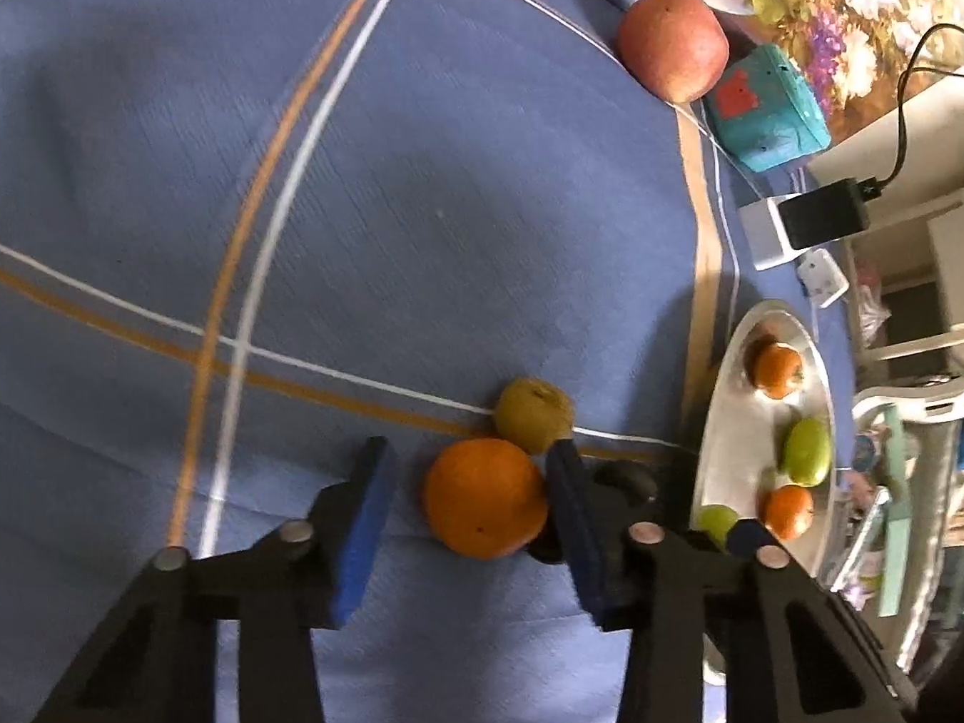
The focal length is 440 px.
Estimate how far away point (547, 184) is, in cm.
17.4
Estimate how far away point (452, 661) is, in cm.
12.4
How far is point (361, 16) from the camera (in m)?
0.146
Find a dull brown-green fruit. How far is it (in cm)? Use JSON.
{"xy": [534, 413], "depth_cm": 13.3}
